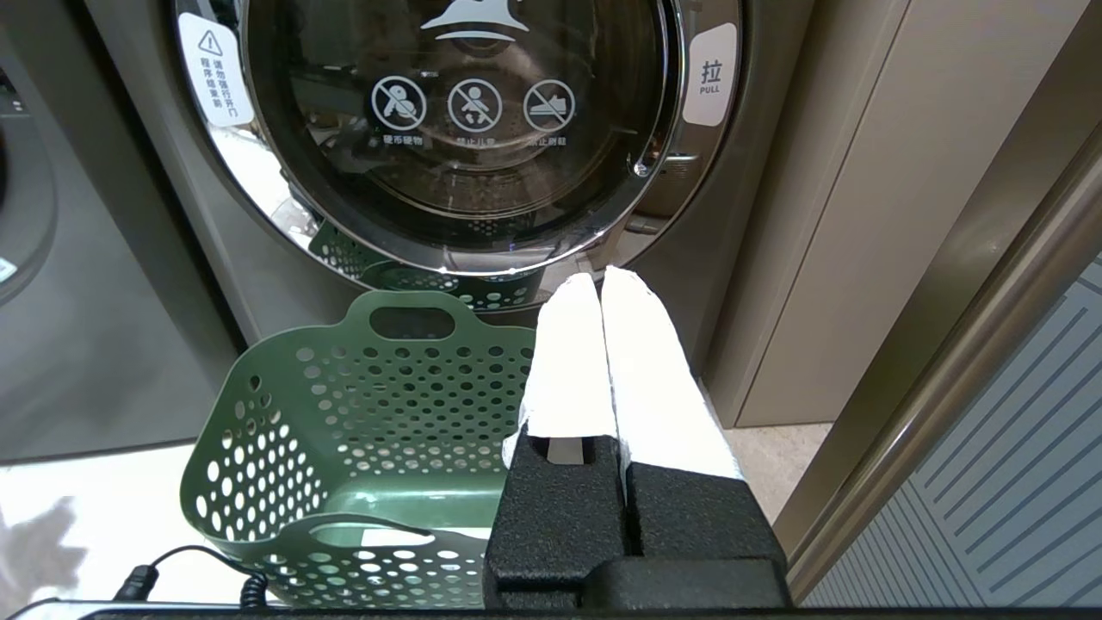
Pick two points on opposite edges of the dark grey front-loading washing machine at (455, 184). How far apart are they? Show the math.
True size ~ 65.7 cm
Opposite edges: (176, 184), (757, 184)
Size in pixels = 757 - 176 = 581 px
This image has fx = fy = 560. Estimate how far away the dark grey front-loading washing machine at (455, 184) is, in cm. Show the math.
Distance from the camera = focal length * true size / size in pixels = 560 * 65.7 / 581 = 63.3 cm
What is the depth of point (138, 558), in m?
0.756
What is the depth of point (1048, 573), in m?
0.300
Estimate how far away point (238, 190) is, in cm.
59.0
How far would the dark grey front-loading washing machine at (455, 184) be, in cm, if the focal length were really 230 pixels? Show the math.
Distance from the camera = focal length * true size / size in pixels = 230 * 65.7 / 581 = 26.0 cm
